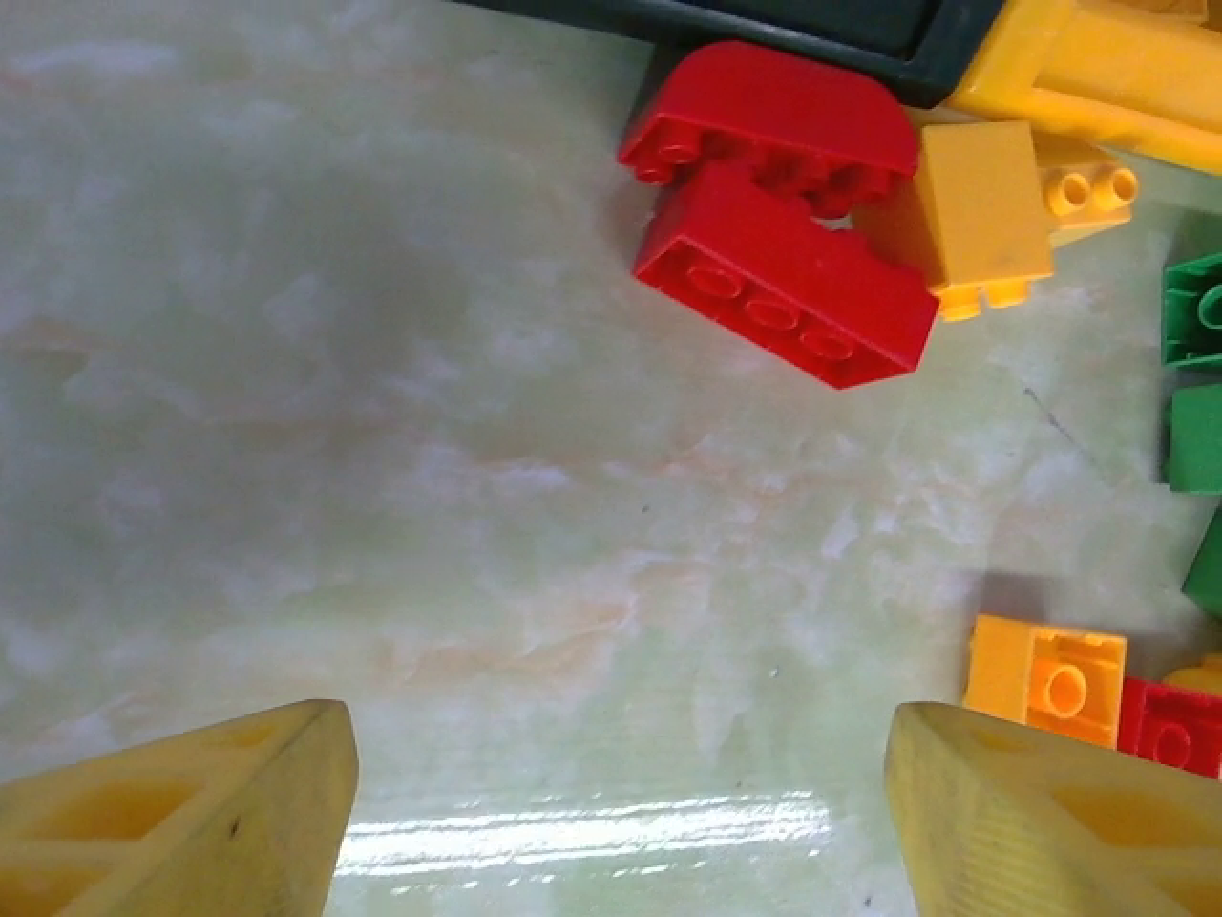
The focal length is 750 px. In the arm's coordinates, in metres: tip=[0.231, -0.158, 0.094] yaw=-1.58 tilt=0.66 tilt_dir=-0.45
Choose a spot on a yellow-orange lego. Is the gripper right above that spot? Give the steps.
Yellow-orange lego: at (1054, 679)
Spot straight below the gripper: (511, 613)
Offset right in the picture ≈ 0.137 m
Offset up in the picture ≈ -0.019 m
Picture right, in the arm's axes = (cos(yaw), sin(yaw)) = (cos(-1.58), sin(-1.58)) = (-0.009, -1.000)
Picture up, in the arm's axes = (-sin(yaw), cos(yaw)) = (1.000, -0.009)
Move = offset right · picture right + offset up · picture up = 0.137 · (-0.009, -1.000) + (-0.019) · (1.000, -0.009) = (-0.020, -0.137) m
Target = tip + move = (0.231, -0.158) + (-0.020, -0.137) = (0.211, -0.295) m
Distance to move = √((-0.020)² + (-0.137)²) = 0.138 m
Lined up (within 0.02 m)? 0.138 ≥ 0.02, so no
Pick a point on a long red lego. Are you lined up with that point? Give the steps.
Long red lego: at (1169, 725)
Spot straight below the gripper: (511, 613)
Offset right in the picture ≈ 0.174 m
Offset up in the picture ≈ -0.032 m
Picture right, in the arm's axes = (cos(yaw), sin(yaw)) = (cos(-1.58), sin(-1.58)) = (-0.009, -1.000)
Picture up, in the arm's axes = (-sin(yaw), cos(yaw)) = (1.000, -0.009)
Move = offset right · picture right + offset up · picture up = 0.174 · (-0.009, -1.000) + (-0.032) · (1.000, -0.009) = (-0.034, -0.174) m
Target = tip + move = (0.231, -0.158) + (-0.034, -0.174) = (0.197, -0.332) m
Distance to move = √((-0.034)² + (-0.174)²) = 0.177 m
Lined up (within 0.02 m)? 0.177 ≥ 0.02, so no
